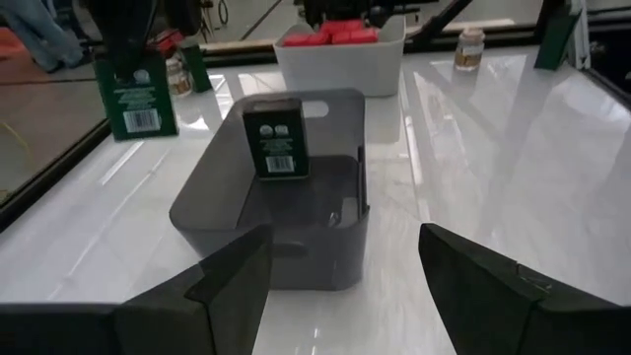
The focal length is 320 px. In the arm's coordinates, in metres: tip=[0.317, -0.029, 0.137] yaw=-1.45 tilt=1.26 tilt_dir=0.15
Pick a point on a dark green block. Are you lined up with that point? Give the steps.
Dark green block: pixel (136, 95)
Going straight down, the gripper lands: below the picture
Error right in the picture ≈ -0.183 m
Error up in the picture ≈ 0.205 m
Picture right, in the arm's axes = (cos(yaw), sin(yaw)) = (cos(-1.45), sin(-1.45)) = (0.121, -0.993)
Picture up, in the arm's axes = (-sin(yaw), cos(yaw)) = (0.993, 0.121)
Move = error right × picture right + error up × picture up = -0.183 × (0.121, -0.993) + 0.205 × (0.993, 0.121) = (0.181, 0.207) m
Target = tip + move = (0.317, -0.029) + (0.181, 0.207) = (0.498, 0.178) m
Length of the move = √(0.181² + 0.207²) = 0.275 m
Lined up (within 0.02 m)? 0.275 ≥ 0.02, so no
